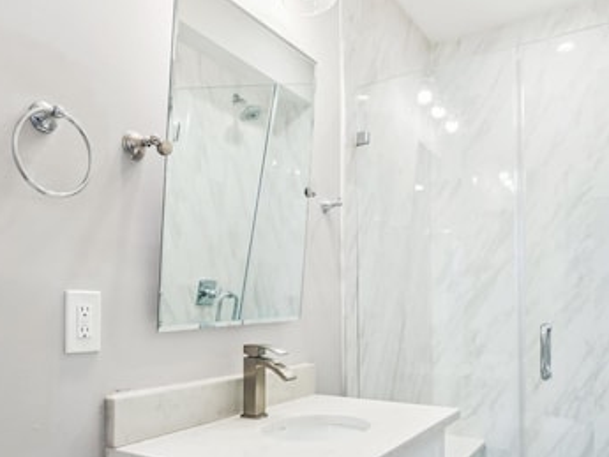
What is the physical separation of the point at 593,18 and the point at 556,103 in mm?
602

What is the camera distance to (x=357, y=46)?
7.62ft

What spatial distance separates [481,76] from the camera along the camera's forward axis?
2.62 meters

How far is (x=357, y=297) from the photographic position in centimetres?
216

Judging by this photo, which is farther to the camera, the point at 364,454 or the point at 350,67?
the point at 350,67

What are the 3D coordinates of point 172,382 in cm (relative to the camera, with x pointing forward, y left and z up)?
(125, 32, -37)

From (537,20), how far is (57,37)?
2547 mm

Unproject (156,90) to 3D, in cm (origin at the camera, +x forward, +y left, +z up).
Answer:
(129, 35, 32)

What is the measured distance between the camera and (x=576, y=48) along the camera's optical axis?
252 cm

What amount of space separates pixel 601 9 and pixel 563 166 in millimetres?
931

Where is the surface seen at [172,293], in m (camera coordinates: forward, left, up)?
(1.28, 0.32, -0.16)

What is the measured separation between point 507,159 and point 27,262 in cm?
207

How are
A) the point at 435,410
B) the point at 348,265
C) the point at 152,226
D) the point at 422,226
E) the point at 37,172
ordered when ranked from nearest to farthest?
the point at 37,172, the point at 152,226, the point at 435,410, the point at 348,265, the point at 422,226

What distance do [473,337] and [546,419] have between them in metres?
0.44

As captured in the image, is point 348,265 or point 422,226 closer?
point 348,265

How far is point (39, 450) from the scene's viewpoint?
3.12 feet

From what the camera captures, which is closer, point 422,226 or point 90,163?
point 90,163

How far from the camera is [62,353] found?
101cm

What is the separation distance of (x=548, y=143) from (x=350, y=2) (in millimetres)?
1040

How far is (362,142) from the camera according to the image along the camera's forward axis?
89.5 inches

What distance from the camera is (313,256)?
6.29 ft

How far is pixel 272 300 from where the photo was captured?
1649mm

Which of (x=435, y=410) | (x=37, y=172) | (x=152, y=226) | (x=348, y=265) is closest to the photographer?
(x=37, y=172)
